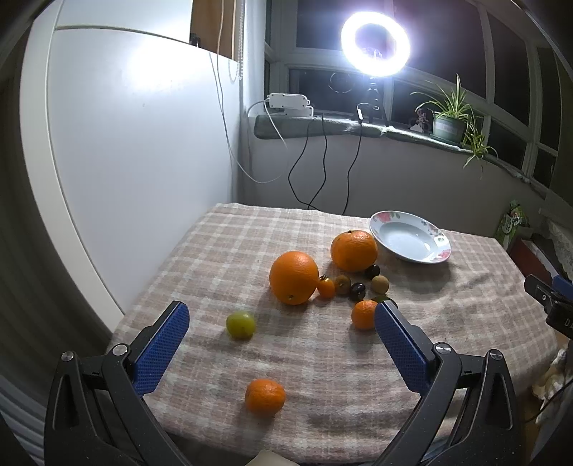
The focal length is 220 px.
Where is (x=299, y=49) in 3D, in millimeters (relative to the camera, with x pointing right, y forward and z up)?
(105, 1010, 1191)

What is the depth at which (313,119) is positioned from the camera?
0.62 meters

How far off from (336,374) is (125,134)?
0.41m

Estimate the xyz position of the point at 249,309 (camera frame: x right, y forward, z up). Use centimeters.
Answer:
(-4.3, 27.4, -9.3)

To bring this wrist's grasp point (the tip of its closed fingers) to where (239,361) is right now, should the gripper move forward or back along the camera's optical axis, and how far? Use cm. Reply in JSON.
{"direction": "forward", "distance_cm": 8.2}

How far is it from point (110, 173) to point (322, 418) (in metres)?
0.38

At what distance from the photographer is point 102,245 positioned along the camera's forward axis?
22.2 centimetres

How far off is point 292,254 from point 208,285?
0.432 ft

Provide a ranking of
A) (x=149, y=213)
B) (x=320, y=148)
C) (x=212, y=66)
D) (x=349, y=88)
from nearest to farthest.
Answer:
1. (x=149, y=213)
2. (x=212, y=66)
3. (x=320, y=148)
4. (x=349, y=88)

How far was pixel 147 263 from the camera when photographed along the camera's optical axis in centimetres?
32.5

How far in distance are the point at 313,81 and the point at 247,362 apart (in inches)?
60.34

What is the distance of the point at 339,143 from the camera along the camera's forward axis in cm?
64.7

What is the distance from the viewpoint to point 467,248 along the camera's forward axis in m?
0.39

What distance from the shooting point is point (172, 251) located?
1.239 ft

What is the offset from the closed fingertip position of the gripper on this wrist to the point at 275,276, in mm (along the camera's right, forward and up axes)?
(-8, 141, -12)

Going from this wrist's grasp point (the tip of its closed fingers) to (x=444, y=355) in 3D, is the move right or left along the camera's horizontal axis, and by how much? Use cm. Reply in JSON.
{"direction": "right", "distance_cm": 5.9}

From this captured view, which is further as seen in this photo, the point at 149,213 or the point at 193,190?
the point at 193,190

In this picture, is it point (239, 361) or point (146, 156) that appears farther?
point (146, 156)

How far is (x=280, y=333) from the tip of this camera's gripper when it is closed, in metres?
0.14

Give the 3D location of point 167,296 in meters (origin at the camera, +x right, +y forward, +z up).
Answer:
(-0.169, 0.284, -0.084)

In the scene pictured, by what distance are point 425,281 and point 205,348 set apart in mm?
351

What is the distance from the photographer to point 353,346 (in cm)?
22.8

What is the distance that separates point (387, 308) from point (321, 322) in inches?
7.13

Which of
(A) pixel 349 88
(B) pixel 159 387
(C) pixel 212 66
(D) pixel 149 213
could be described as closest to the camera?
(B) pixel 159 387

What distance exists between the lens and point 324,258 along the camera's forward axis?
0.37 metres

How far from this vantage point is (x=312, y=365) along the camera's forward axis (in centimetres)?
21.2
